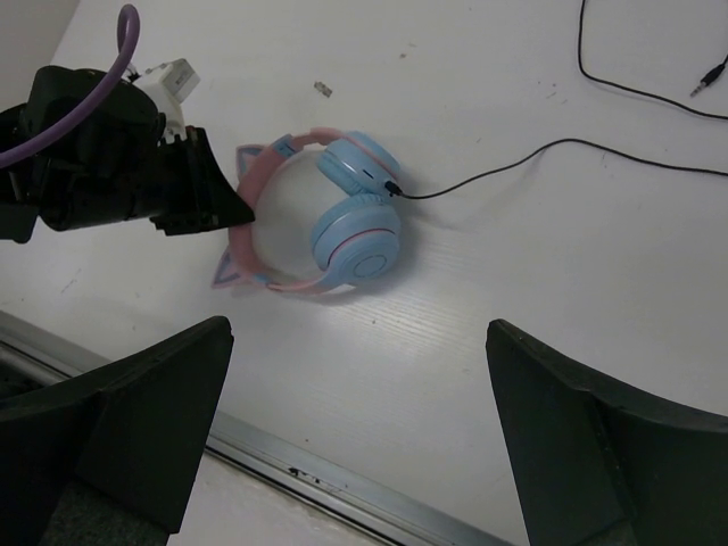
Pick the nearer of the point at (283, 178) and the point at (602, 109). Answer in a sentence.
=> The point at (602, 109) is nearer the lens.
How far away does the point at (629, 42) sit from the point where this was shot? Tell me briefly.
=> Roughly 42.1 centimeters from the viewpoint.
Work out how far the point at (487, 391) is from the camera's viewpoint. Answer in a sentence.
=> It's roughly 38.6 centimeters from the lens.
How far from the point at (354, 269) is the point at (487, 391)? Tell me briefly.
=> Straight line: 15.9 centimeters.
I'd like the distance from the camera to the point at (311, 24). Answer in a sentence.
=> That's 56.3 centimeters.
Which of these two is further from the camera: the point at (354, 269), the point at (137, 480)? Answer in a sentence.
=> My answer is the point at (354, 269).
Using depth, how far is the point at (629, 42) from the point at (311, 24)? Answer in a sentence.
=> That's roughly 36.6 centimeters.
